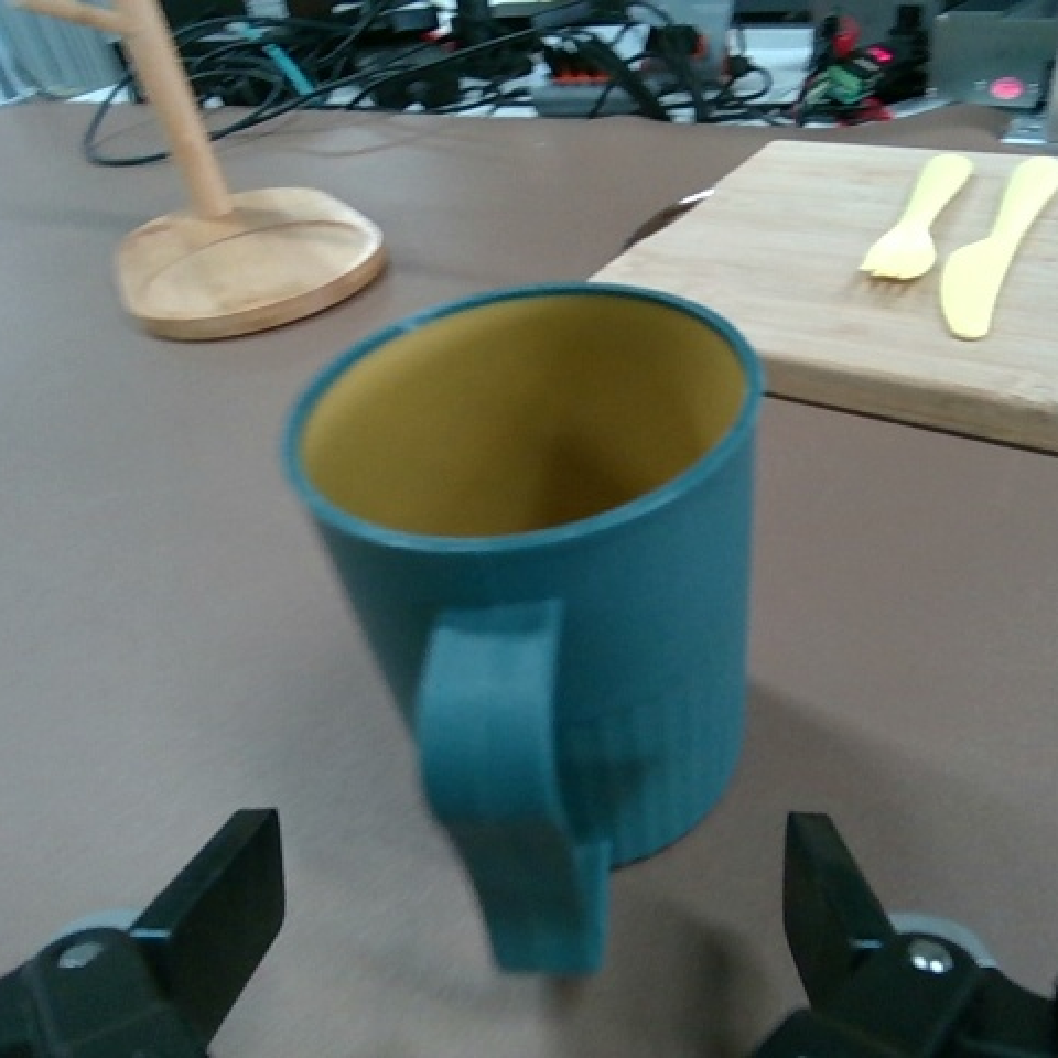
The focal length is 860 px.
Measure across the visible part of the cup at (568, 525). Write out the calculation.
Actual size ~ 11.9 cm
Opposite edges: (470, 299), (697, 823)
Size in the image = sqrt((697 - 470)**2 + (823 - 299)**2) = 571 px
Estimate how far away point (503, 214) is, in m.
0.500
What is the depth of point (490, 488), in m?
0.194
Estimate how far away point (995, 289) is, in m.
0.316
